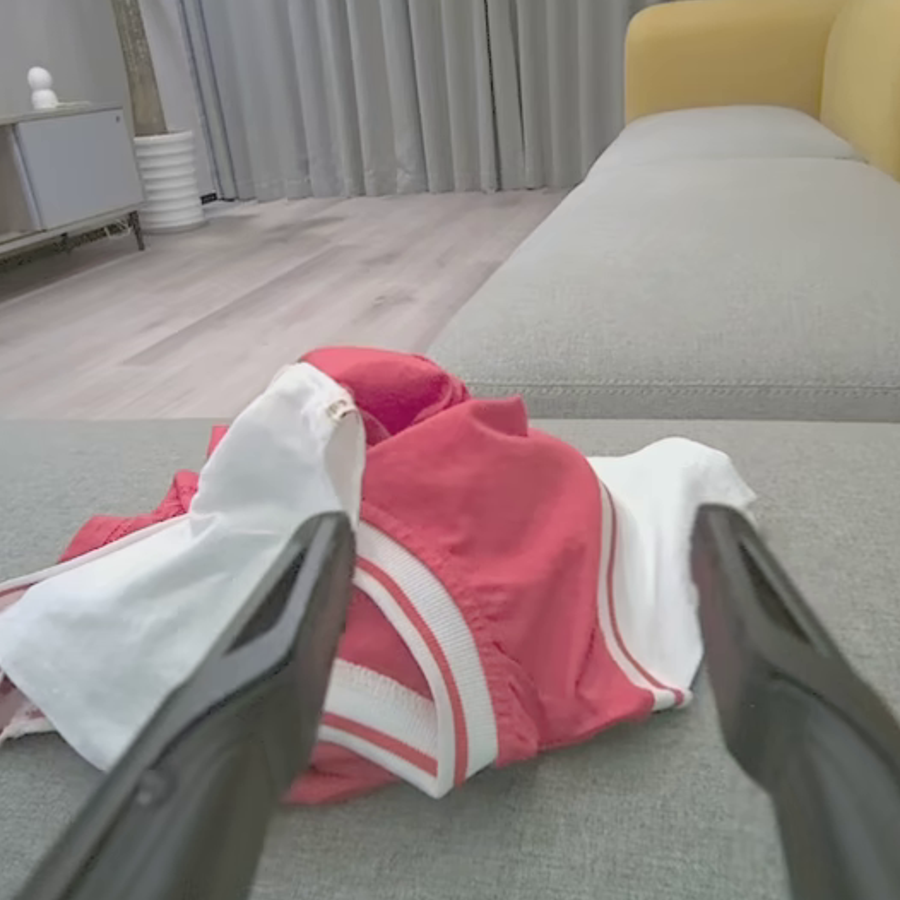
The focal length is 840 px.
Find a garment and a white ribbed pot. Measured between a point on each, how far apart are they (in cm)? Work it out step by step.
Garment: pixel (521, 628), depth ≈ 23.1 cm
White ribbed pot: pixel (171, 214), depth ≈ 322.5 cm
Offset in the image plane ≈ 165.9 cm
Depth offset = 322.5 − 23.1 = 299.4 cm
Total distance = √(offset in the image plane² + depth offset²) = √(165.9² + 299.4²) = 342.3 cm
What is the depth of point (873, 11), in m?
1.828
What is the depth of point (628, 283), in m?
0.761
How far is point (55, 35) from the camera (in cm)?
293.9
